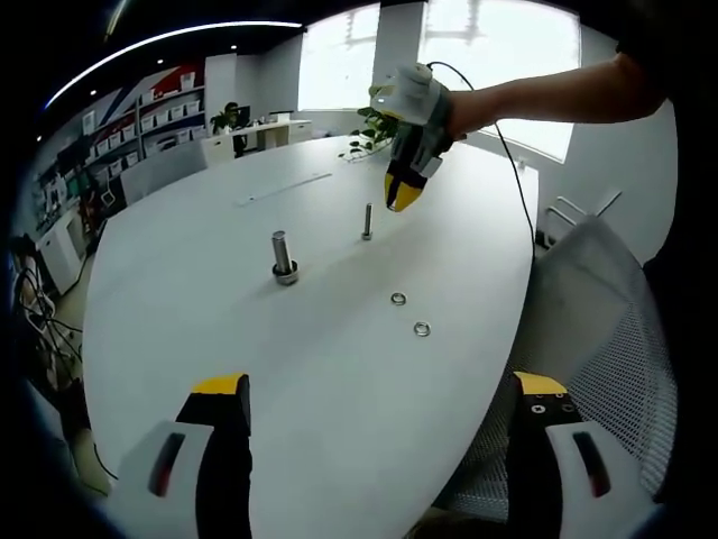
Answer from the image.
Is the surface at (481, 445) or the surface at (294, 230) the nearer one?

the surface at (481, 445)

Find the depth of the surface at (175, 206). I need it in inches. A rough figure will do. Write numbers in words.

nineteen inches

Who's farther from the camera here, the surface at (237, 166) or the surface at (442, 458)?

the surface at (237, 166)

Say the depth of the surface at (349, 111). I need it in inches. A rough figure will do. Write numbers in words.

one hundred five inches

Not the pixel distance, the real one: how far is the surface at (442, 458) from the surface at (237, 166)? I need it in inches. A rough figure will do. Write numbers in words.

forty-one inches

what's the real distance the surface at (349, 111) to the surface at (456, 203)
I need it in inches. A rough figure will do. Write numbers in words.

one hundred seventeen inches

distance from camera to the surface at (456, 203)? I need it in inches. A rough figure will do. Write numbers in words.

twenty-one inches

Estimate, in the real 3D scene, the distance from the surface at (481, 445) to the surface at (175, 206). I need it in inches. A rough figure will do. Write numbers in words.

thirty-two inches

